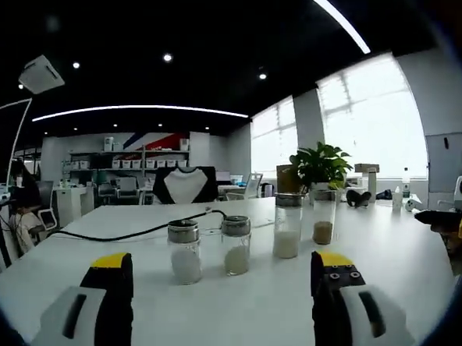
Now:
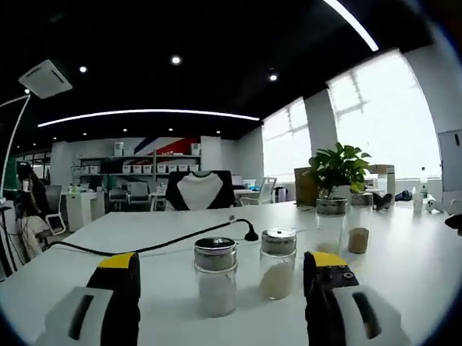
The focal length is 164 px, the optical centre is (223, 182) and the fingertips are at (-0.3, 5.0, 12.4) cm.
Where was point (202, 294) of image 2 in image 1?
[174, 265]
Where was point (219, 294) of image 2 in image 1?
[187, 266]
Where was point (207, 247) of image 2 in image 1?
[177, 226]
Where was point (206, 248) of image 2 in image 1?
[176, 227]
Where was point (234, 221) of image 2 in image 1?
[210, 212]
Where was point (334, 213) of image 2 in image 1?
[291, 205]
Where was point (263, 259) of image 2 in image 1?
[224, 241]
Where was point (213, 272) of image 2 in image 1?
[180, 244]
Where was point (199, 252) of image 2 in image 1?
[170, 229]
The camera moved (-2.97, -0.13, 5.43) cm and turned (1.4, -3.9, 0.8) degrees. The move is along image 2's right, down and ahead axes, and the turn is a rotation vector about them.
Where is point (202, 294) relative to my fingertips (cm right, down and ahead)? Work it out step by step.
In image 1: (174, 265)
Lens distortion: too large to triangulate
Depth ~ 14.3 cm
Right of the camera ~ -2.2 cm
Down from the camera ~ 11.7 cm
From the fingertips = (right, down, depth) - fingertips = (-2.2, 11.7, 14.3) - (-0.3, 5.0, 12.4) = (-1.9, 6.7, 1.9) cm
Would closing now pinch that exact spot? no
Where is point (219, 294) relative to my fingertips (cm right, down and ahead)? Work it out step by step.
In image 1: (187, 266)
Lens distortion: too large to triangulate
Depth ~ 13.9 cm
Right of the camera ~ -0.3 cm
Down from the camera ~ 11.4 cm
From the fingertips = (right, down, depth) - fingertips = (-0.3, 11.4, 13.9) - (-0.3, 5.0, 12.4) = (0.0, 6.4, 1.5) cm
Would closing now pinch that exact spot? no
